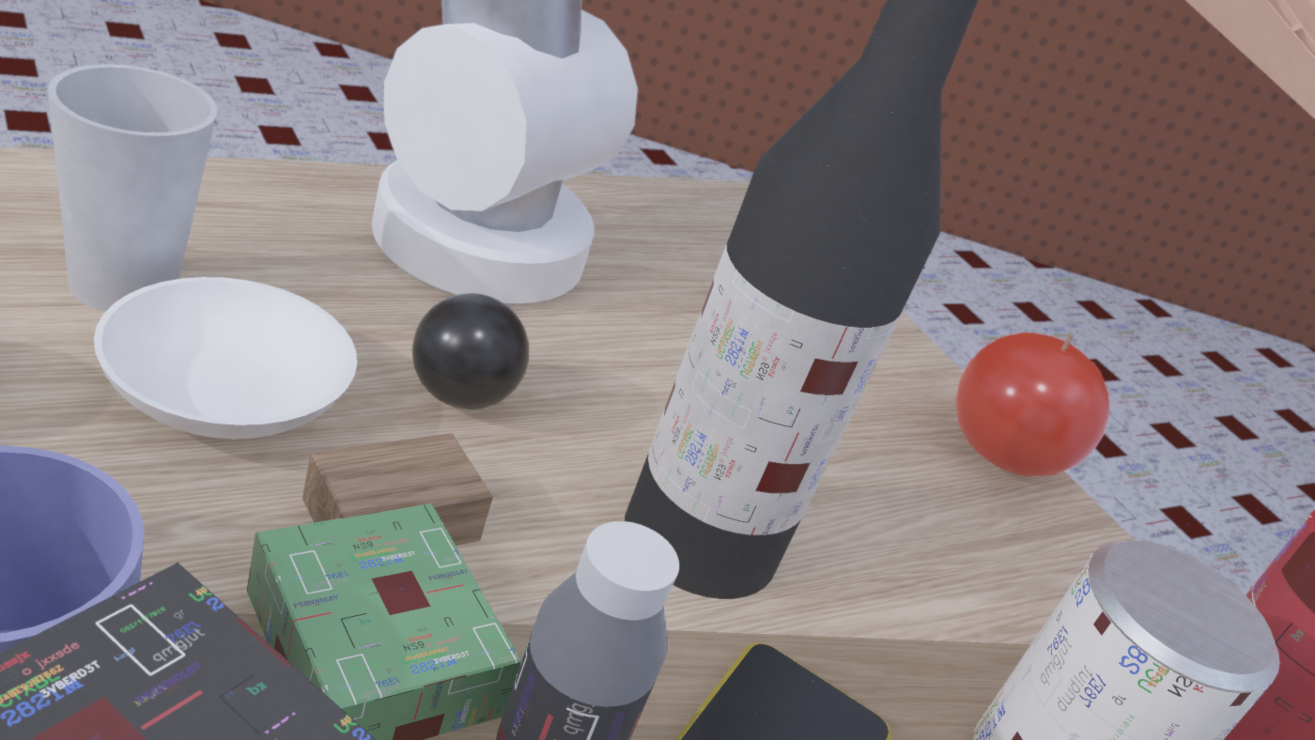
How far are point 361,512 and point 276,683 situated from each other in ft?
0.655

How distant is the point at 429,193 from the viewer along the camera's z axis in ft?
2.156

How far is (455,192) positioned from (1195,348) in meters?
2.398

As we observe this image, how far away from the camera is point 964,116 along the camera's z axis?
2.623 metres

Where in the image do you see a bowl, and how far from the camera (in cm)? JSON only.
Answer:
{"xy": [224, 356], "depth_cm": 56.4}

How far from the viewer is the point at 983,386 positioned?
0.664 metres

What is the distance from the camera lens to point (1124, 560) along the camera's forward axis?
0.454 metres

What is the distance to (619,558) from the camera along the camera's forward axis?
0.369 m

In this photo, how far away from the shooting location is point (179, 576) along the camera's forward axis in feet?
0.960

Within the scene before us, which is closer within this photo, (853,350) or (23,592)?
(23,592)

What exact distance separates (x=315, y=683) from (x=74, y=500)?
0.097 m

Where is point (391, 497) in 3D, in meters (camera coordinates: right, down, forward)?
(-0.108, 0.052, 0.485)

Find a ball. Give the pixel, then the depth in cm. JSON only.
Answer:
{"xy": [471, 351], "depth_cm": 55.5}

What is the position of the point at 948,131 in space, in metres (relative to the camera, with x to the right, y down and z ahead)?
(0.643, -0.527, 2.644)

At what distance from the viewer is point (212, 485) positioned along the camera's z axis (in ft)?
1.641

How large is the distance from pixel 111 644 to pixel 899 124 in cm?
30.2

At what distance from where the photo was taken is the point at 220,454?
51.6 centimetres

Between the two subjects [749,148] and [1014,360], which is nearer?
[1014,360]

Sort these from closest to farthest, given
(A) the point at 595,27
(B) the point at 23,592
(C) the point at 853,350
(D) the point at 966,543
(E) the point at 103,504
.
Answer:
(E) the point at 103,504
(B) the point at 23,592
(C) the point at 853,350
(D) the point at 966,543
(A) the point at 595,27
